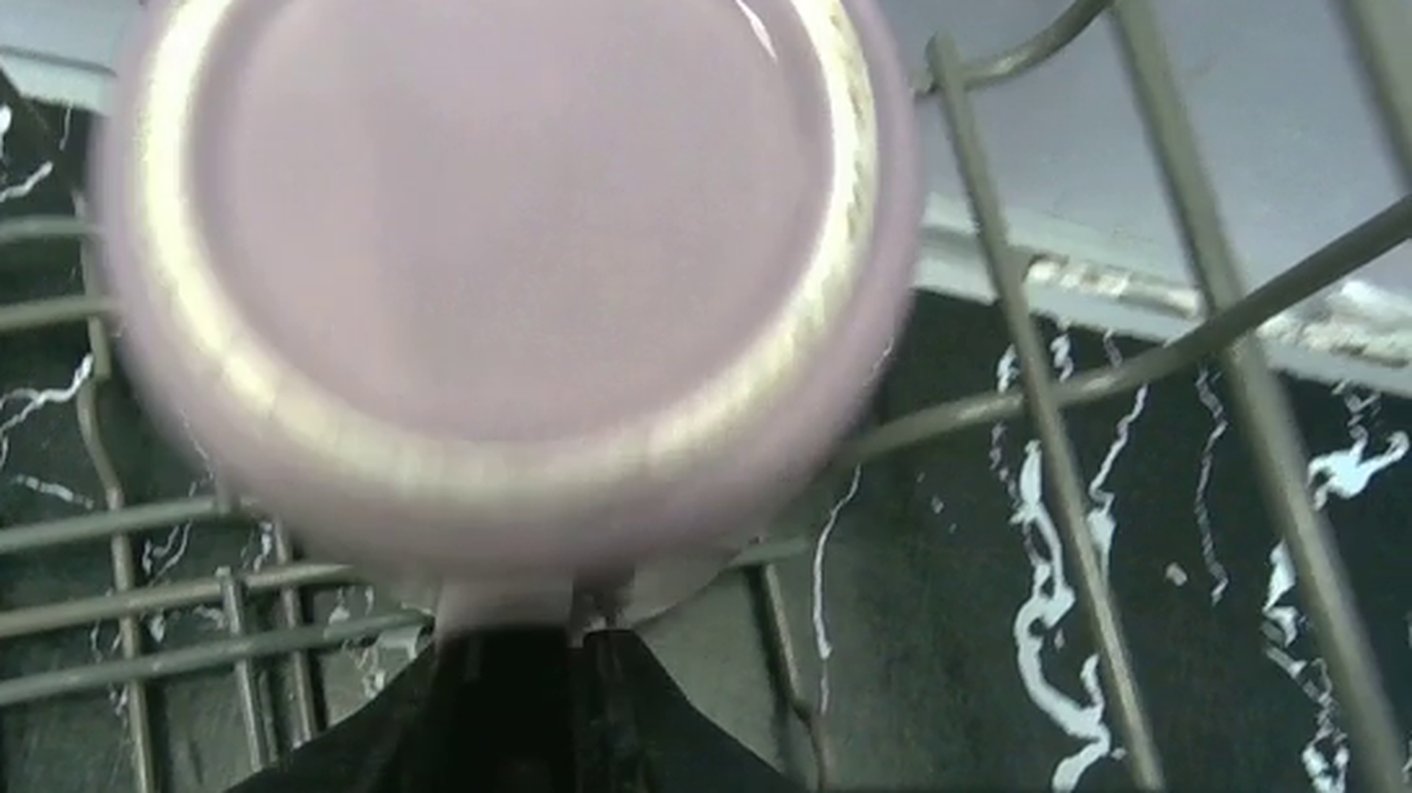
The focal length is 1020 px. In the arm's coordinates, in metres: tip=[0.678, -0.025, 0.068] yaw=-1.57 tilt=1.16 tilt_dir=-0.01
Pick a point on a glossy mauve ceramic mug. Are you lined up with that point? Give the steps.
Glossy mauve ceramic mug: at (511, 211)
Where the gripper would land, going straight down: (529, 647)
Error right in the picture: about -0.002 m
Error up in the picture: about 0.031 m
Picture right, in the arm's axes = (cos(yaw), sin(yaw)) = (cos(-1.57), sin(-1.57)) = (0.001, -1.000)
Picture up, in the arm's axes = (-sin(yaw), cos(yaw)) = (1.000, 0.001)
Move = error right * picture right + error up * picture up = -0.002 * (0.001, -1.000) + 0.031 * (1.000, 0.001) = (0.031, 0.002) m
Goal = tip + move = (0.678, -0.025) + (0.031, 0.002) = (0.709, -0.023) m
Distance to move = sqrt(0.031^2 + 0.002^2) = 0.031 m
Lined up (within 0.02 m)? 0.031 >= 0.02, so no
